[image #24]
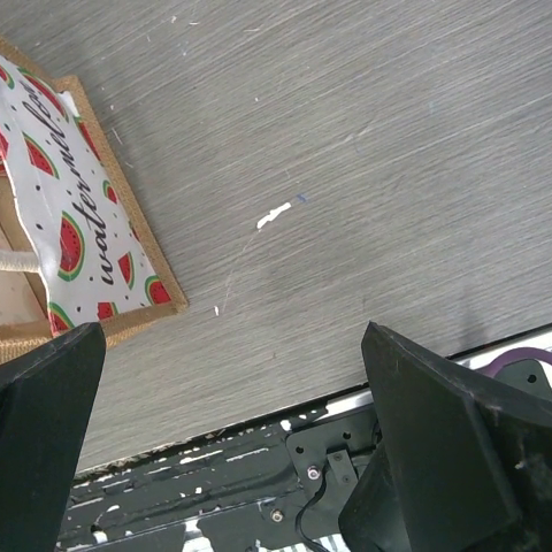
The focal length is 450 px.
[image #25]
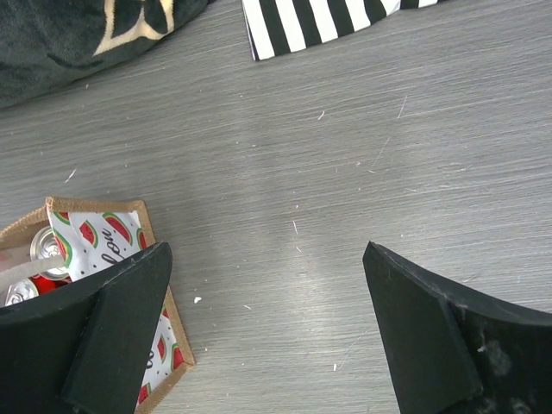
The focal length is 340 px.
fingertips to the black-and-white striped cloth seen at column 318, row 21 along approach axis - 34.0 cm
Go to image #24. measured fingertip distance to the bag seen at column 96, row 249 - 17.7 cm
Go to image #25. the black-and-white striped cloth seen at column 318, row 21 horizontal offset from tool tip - Right 5.7 cm
